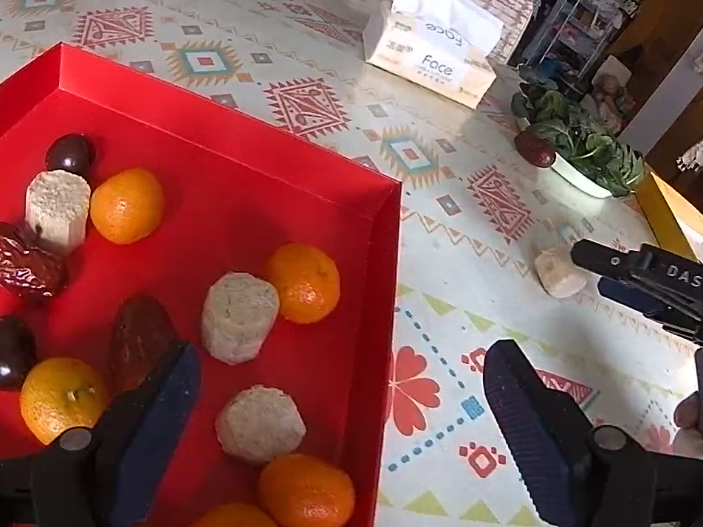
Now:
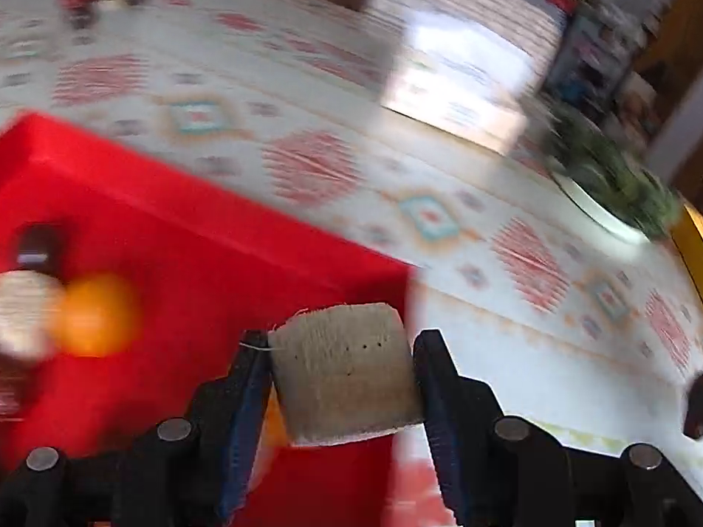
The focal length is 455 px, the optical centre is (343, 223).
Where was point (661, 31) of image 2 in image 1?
[639, 15]
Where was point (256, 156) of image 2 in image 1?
[257, 95]
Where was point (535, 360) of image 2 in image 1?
[504, 279]
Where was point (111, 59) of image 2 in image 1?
[120, 11]
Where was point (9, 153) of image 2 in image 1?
[40, 82]
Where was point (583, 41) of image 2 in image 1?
[561, 22]
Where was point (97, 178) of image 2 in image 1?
[120, 105]
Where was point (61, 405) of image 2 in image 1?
[93, 287]
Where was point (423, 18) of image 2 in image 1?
out of view
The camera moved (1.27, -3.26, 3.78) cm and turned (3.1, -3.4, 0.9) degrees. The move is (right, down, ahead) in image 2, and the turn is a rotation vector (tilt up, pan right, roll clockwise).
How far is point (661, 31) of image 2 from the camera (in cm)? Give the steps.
Same point in image 1: (639, 15)
Lens distortion: too large to triangulate
Depth ≈ 290.9 cm
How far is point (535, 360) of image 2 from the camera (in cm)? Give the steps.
Same point in image 1: (504, 279)
Lens distortion: too large to triangulate
Depth ≈ 26.5 cm
